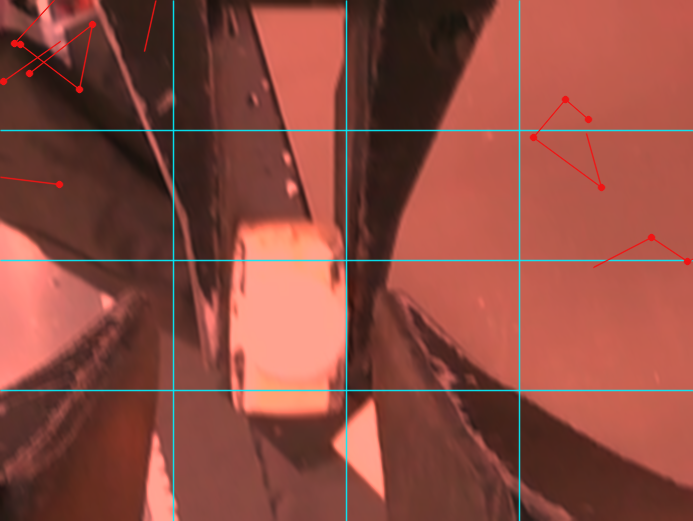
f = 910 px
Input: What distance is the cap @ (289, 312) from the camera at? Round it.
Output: about 16 centimeters
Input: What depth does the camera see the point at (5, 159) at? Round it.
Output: about 48 centimeters
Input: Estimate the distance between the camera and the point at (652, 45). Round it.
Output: about 45 centimeters
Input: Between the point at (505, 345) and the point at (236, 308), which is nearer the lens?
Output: the point at (236, 308)
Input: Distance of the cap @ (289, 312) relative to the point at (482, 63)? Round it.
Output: about 35 centimeters
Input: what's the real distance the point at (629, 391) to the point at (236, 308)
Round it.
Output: about 33 centimeters
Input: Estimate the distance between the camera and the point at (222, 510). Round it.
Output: about 48 centimeters
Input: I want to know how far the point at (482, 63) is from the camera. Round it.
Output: about 47 centimeters
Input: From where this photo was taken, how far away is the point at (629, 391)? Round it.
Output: about 44 centimeters
